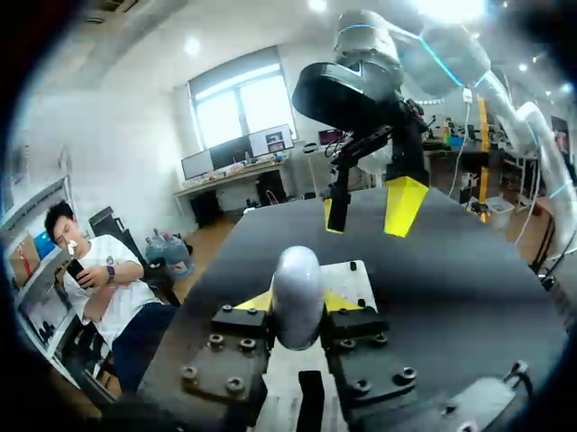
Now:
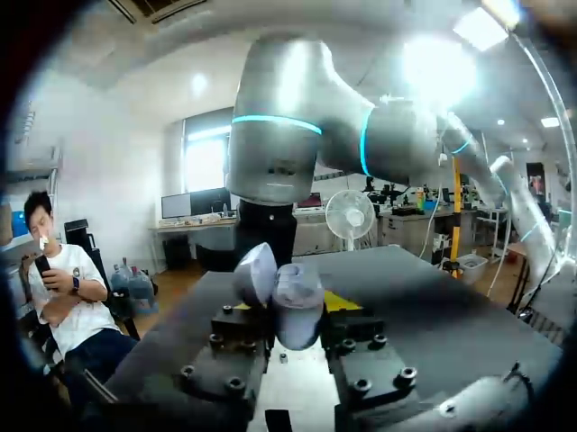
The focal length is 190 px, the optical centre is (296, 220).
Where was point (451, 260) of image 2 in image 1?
[479, 201]
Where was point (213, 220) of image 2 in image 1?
[237, 170]
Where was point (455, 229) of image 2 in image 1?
[483, 169]
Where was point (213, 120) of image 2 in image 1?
[219, 74]
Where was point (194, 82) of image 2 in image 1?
[187, 47]
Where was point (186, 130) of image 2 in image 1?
[192, 91]
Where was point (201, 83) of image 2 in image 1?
[195, 45]
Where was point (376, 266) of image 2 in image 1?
hidden
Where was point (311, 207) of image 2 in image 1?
[332, 143]
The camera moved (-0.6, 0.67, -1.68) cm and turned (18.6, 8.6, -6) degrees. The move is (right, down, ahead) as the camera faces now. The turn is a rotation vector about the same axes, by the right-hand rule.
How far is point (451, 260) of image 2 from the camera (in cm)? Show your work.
In image 1: (479, 201)
Lens distortion: too large to triangulate
Estimated depth ~ 76.9 cm
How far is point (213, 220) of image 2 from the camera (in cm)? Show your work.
In image 1: (237, 170)
Lens distortion: too large to triangulate
Estimated depth ~ 218.0 cm
